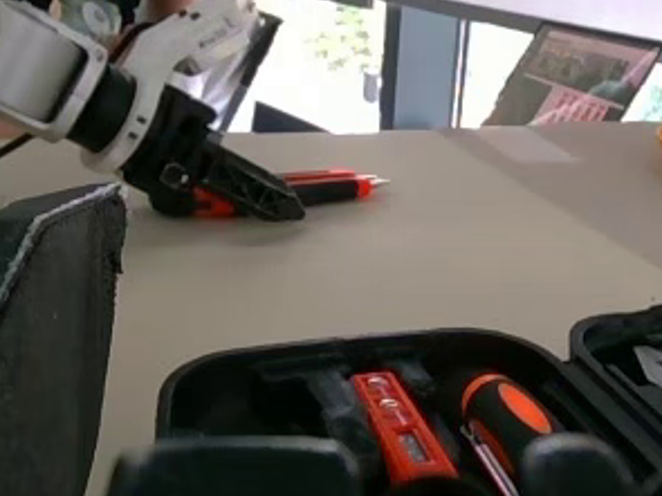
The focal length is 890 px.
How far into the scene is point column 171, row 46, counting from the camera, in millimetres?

Around 486 millimetres.

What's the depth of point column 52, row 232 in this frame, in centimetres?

Roughly 7.9 centimetres.

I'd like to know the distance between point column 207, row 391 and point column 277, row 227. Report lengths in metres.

0.219 metres or so.

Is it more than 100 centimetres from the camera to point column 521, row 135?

no

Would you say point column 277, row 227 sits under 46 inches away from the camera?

yes

